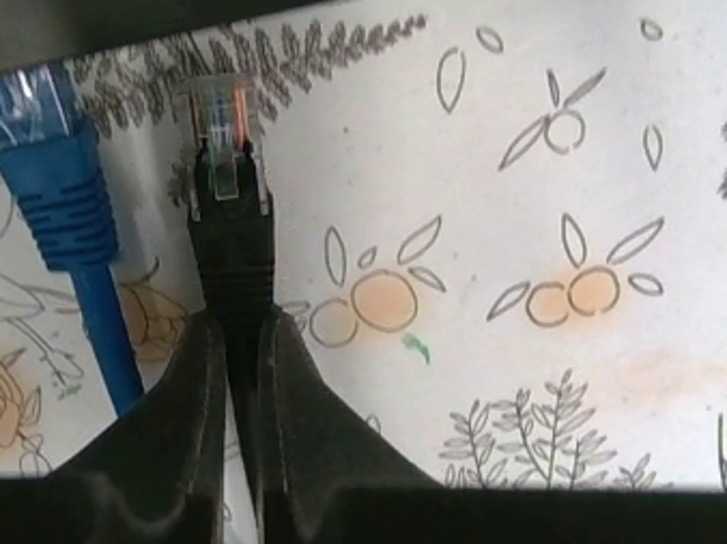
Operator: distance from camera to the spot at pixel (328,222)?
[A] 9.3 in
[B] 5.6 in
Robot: B
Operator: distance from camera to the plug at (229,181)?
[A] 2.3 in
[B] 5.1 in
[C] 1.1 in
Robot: B
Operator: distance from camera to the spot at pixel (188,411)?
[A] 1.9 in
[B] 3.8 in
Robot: B
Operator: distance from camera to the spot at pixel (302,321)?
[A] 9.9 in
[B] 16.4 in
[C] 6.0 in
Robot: C
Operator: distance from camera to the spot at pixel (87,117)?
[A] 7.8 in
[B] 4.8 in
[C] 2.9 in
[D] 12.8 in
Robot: B
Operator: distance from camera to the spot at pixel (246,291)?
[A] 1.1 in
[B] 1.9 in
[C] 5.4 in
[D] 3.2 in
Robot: C
